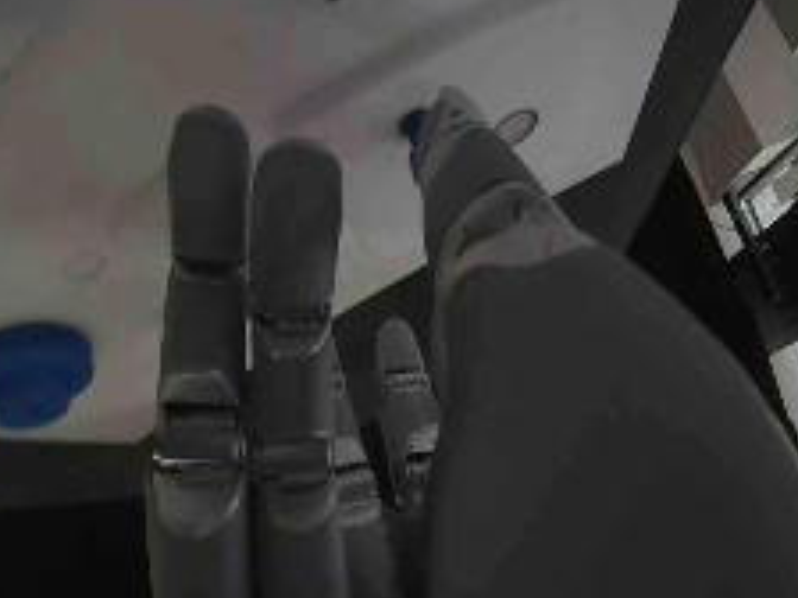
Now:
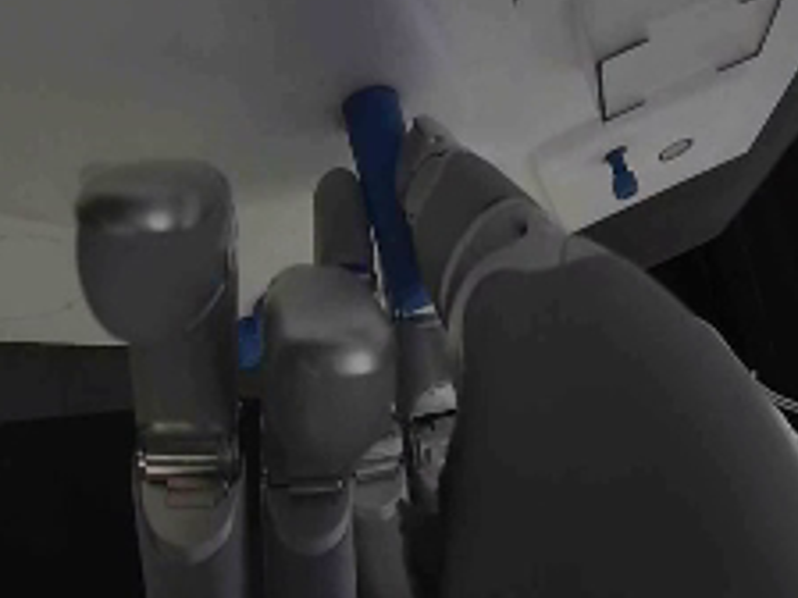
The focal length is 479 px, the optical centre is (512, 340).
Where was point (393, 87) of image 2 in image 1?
out of view
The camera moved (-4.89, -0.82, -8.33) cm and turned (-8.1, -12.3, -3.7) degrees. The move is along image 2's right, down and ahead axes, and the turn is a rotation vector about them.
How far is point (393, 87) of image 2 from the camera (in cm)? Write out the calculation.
Same point in image 1: out of view, so can't triangulate
Depth by eye: about 12.1 cm
